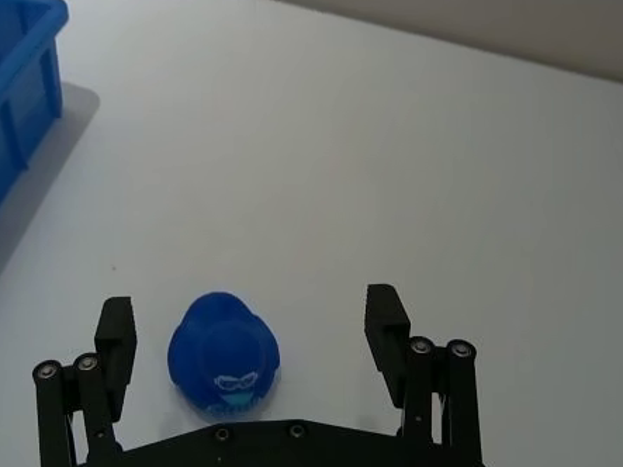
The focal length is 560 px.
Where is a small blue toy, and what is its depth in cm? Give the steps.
Position in the image: (224, 353)
Endpoints: (182, 320), (264, 396)
Apparent size = √((264 - 182)² + (396 - 320)²) = 112 px
Actual size ≈ 4.7 cm
Distance = focal length · actual size / apparent size = 560 · 4.7 / 112 = 23.5 cm
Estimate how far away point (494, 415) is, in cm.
24.6
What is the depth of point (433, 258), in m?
0.302
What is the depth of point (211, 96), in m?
0.373
